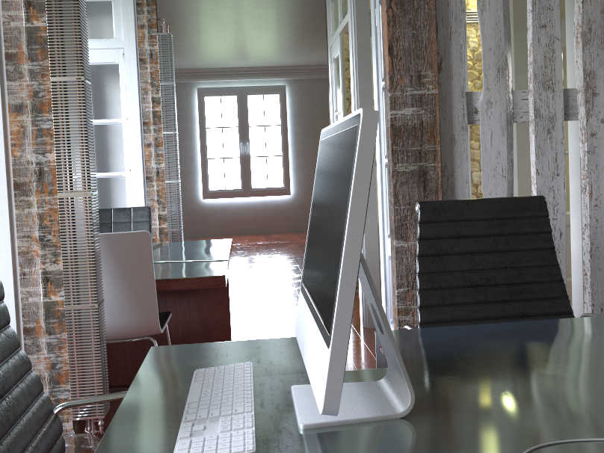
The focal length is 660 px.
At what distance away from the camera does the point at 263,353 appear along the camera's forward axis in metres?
1.49

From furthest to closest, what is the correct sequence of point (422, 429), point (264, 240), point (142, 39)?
point (264, 240) > point (142, 39) > point (422, 429)

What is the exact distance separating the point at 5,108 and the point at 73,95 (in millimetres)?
252

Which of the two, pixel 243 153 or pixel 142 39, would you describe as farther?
pixel 243 153

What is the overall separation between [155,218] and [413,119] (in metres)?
3.53

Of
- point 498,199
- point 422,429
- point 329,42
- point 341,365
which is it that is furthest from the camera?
point 329,42

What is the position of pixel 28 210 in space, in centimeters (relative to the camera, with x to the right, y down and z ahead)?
(-95, -6, 232)

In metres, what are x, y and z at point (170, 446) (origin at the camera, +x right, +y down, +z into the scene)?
(-0.20, 0.33, 1.01)

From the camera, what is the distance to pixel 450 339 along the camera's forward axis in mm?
1534

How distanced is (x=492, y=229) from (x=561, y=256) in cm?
55

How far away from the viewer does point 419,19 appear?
90.2 inches

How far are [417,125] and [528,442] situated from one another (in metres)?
1.52

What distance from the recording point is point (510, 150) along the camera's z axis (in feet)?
7.92

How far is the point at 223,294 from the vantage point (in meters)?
3.56

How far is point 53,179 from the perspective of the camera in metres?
2.32

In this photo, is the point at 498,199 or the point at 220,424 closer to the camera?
the point at 220,424

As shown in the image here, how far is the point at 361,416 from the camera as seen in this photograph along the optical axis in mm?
1066

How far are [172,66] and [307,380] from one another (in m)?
4.49

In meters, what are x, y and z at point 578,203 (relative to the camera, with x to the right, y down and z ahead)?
(1.66, -0.14, 3.94)

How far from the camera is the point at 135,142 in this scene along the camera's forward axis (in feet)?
17.6

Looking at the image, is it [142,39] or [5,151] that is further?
[142,39]

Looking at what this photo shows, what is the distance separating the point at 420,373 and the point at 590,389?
304 millimetres

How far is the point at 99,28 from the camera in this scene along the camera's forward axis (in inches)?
222
